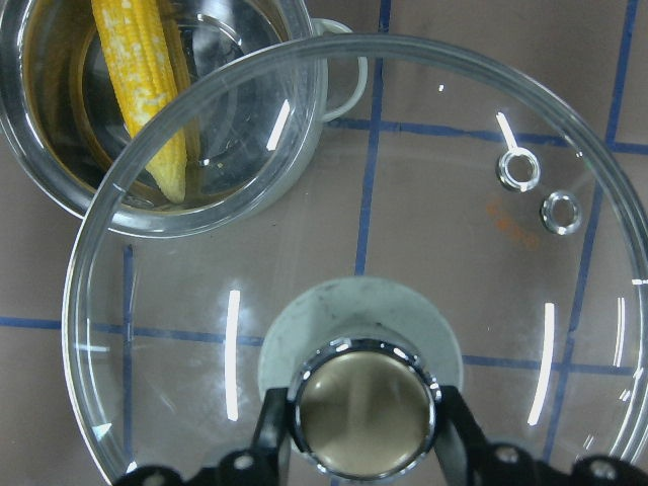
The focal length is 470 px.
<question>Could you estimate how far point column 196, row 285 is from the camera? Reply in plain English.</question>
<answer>The camera sees point column 196, row 285 at a depth of 50.0 cm.</answer>
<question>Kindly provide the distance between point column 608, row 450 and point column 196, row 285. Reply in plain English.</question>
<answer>Straight-line distance, point column 608, row 450 to point column 196, row 285: 40.2 cm.</answer>
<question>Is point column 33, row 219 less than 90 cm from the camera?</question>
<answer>Yes.</answer>
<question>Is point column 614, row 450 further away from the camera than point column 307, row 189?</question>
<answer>No.</answer>
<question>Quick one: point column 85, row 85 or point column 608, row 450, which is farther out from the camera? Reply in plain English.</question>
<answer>Comparing how far point column 608, row 450 and point column 85, row 85 are from the camera, the farther is point column 85, row 85.</answer>
